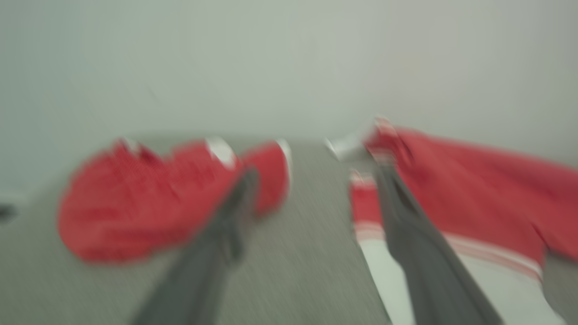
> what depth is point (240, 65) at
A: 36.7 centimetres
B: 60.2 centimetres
B
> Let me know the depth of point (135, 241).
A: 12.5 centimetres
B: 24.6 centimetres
B
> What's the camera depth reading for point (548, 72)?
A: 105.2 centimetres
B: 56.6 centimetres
B
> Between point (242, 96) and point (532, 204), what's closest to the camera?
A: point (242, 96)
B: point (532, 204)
B
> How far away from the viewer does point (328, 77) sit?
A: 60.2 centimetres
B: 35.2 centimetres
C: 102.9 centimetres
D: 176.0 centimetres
A
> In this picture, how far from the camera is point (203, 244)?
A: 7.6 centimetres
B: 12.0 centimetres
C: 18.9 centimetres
A
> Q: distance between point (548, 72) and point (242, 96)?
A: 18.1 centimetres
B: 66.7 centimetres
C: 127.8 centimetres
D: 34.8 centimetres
B
